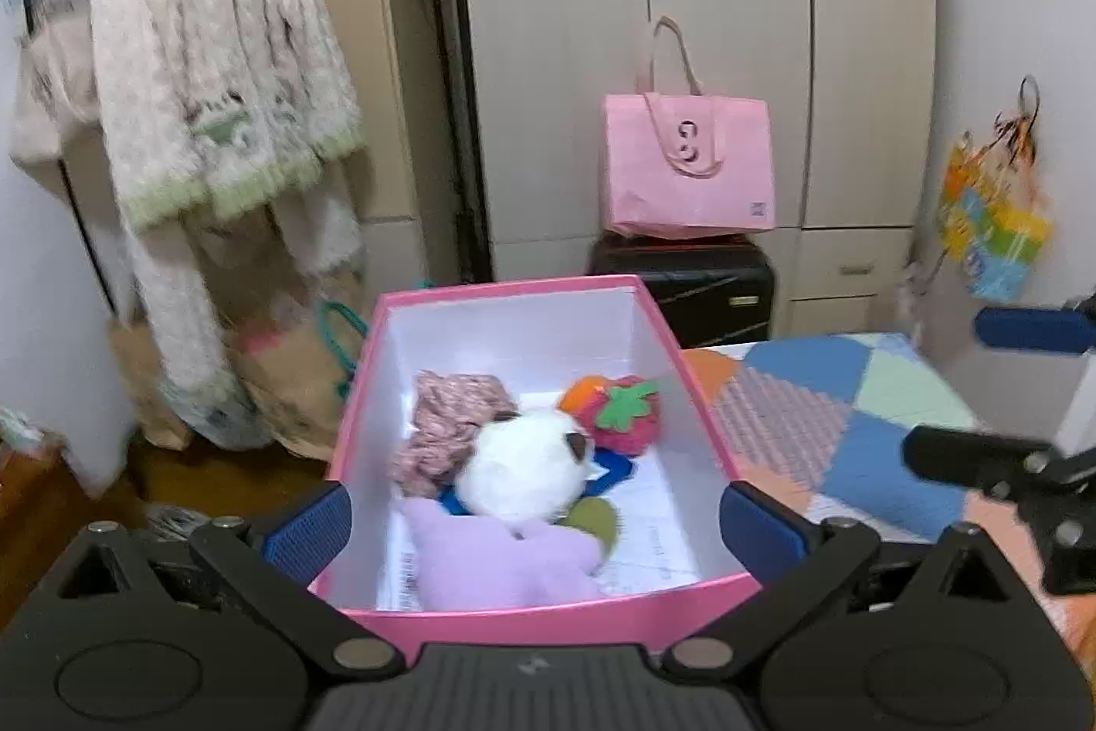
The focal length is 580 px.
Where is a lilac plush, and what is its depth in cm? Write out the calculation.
Pixel: (469, 563)
Edge pixels: (415, 554), (601, 554)
Apparent size = 601 - 415 = 186 px
True size: about 9.9 cm
Depth = focal length * true size / apparent size = 580 * 9.9 / 186 = 30.9 cm
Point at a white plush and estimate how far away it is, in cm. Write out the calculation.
Pixel: (524, 473)
Edge pixels: (501, 519), (558, 410)
Apparent size = sqrt((558 - 501)^2 + (519 - 410)^2) = 123 px
True size: about 7.0 cm
Depth = focal length * true size / apparent size = 580 * 7.0 / 123 = 33.0 cm
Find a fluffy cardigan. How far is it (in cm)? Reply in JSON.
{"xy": [224, 86], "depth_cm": 72.4}
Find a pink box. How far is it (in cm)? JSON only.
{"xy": [546, 333], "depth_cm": 46.4}
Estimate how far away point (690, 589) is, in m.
0.209
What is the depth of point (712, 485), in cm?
29.7
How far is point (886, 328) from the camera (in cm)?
122.7
